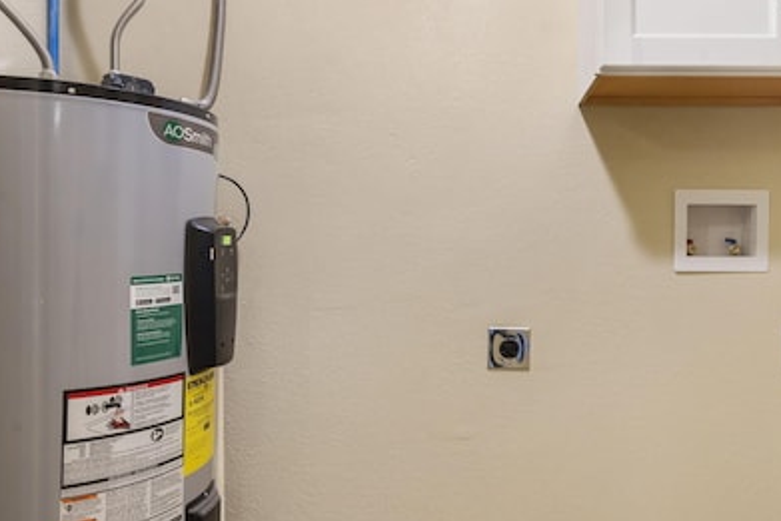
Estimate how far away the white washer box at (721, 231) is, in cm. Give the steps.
Opposite edges: (673, 231), (768, 231)
Real size ≈ 25.6 cm
Size in the image = 768 - 673 = 95 px
Focal length ≈ 630 px
Distance = focal length · real size / size in the image = 630 · 25.6 / 95 = 169.8 cm
